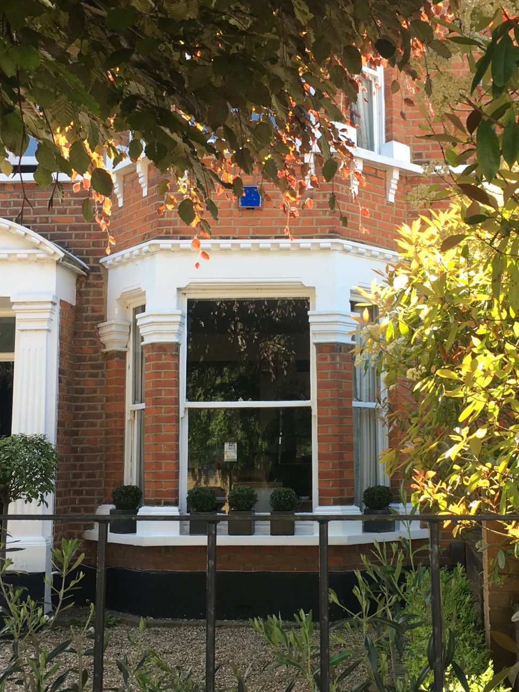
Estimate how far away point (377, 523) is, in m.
7.781
